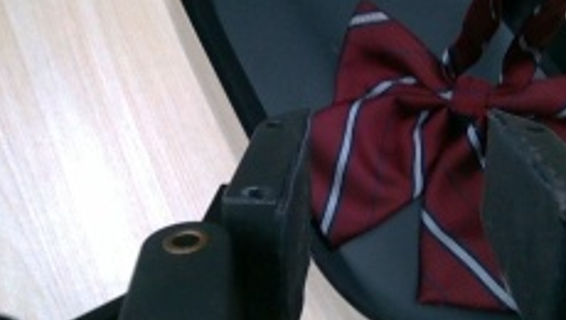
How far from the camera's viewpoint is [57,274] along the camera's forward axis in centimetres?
27.1

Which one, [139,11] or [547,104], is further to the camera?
[139,11]

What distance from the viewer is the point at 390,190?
249 mm

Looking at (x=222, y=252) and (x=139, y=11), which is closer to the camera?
(x=222, y=252)

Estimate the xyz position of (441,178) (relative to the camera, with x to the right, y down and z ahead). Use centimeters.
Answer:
(7.4, 0.9, 24.4)

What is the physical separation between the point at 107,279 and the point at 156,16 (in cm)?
14.2

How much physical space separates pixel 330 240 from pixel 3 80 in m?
0.20

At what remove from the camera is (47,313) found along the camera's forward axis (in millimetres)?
266

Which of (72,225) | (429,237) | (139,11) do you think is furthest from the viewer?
(139,11)

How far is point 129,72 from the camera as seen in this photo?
29.7 cm

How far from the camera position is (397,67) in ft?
0.81

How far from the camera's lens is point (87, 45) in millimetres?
307

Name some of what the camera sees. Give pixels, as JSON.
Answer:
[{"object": "striped bow tie", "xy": [441, 146]}]

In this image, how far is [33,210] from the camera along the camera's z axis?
28.3cm

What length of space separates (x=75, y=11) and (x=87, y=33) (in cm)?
1.8

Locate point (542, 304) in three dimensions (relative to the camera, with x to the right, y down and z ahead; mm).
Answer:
(37, 21, 74)

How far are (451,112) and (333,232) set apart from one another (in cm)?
7.8

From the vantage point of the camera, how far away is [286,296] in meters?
0.08
